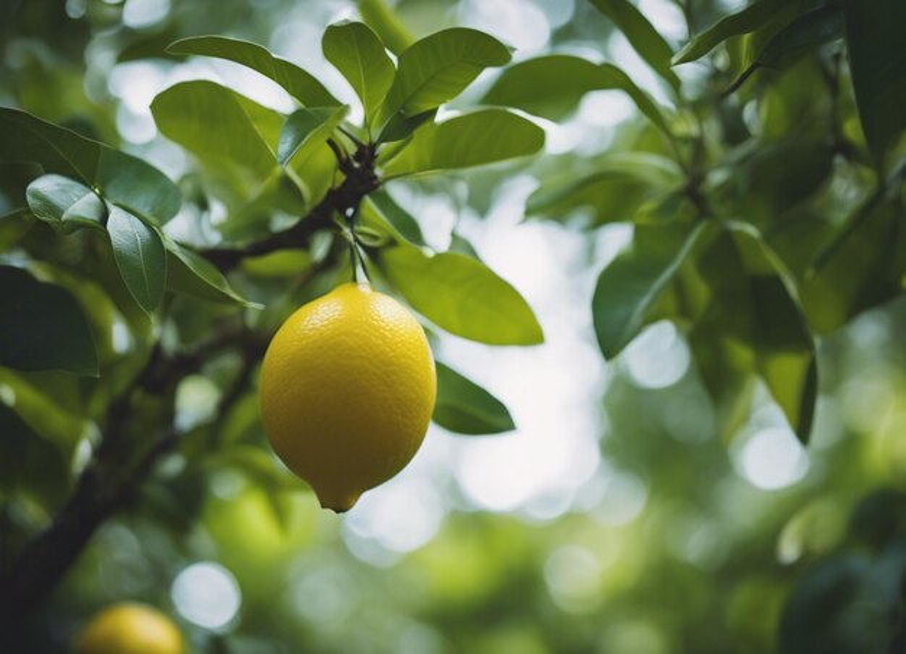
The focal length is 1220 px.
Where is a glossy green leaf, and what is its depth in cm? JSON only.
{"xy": [763, 320], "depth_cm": 53.4}
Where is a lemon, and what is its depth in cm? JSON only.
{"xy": [348, 391], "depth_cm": 42.4}
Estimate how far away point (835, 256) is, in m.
0.54
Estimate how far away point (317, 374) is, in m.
0.42
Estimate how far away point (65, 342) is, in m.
0.46
